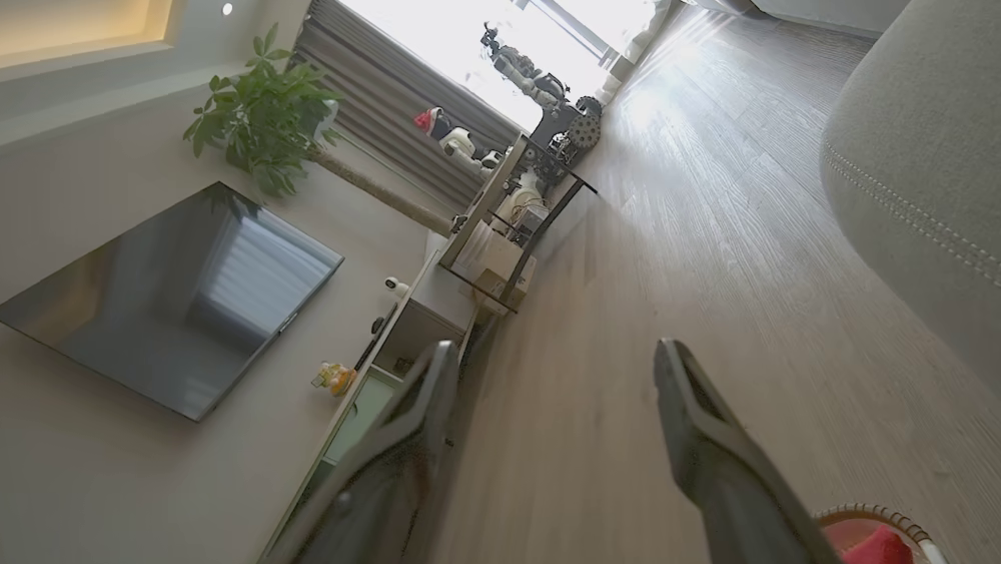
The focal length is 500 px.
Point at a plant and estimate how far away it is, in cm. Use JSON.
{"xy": [263, 115], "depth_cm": 332.7}
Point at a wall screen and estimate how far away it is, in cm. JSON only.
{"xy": [167, 297], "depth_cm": 214.9}
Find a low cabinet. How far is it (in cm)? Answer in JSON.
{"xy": [412, 317], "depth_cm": 243.8}
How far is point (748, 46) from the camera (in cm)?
175.0
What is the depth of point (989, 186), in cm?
23.5
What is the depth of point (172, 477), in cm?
171.8
